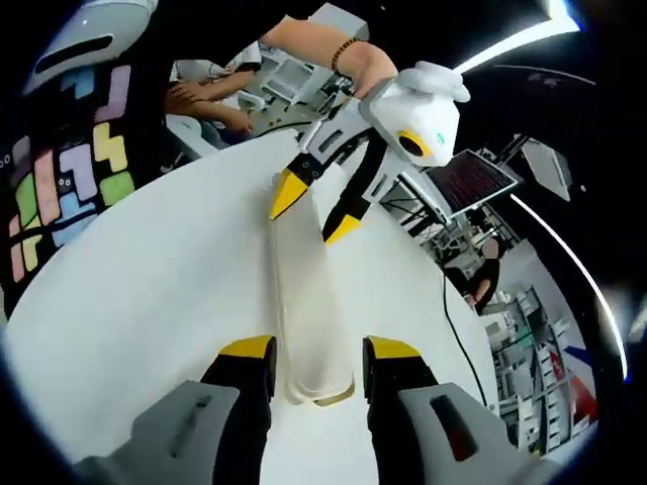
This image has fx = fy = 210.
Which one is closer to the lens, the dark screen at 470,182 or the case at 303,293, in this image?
case
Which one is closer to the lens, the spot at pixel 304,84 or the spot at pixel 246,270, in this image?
spot at pixel 246,270
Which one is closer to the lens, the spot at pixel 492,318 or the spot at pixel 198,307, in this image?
spot at pixel 198,307
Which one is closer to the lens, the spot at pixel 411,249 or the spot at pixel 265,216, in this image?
spot at pixel 265,216
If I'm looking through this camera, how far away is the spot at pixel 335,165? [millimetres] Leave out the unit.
511
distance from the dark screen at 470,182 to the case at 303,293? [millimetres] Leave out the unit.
617
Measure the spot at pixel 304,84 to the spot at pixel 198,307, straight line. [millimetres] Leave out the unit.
2861
